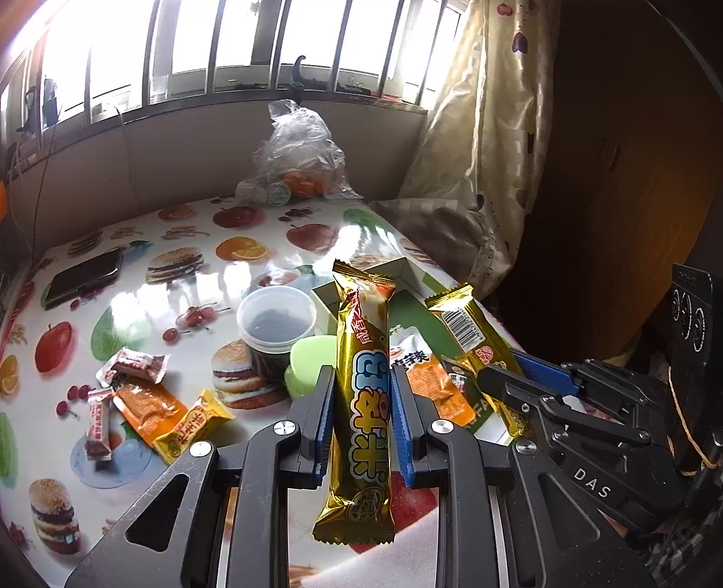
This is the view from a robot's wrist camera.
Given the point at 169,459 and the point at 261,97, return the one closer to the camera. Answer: It looks like the point at 169,459 is nearer.
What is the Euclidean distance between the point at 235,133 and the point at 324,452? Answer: It's about 24.1 in.
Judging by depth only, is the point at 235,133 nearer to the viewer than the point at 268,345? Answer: No
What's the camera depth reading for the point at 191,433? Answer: It's roughly 6.8 in from the lens.
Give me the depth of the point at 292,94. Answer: Estimated at 18.4 in.
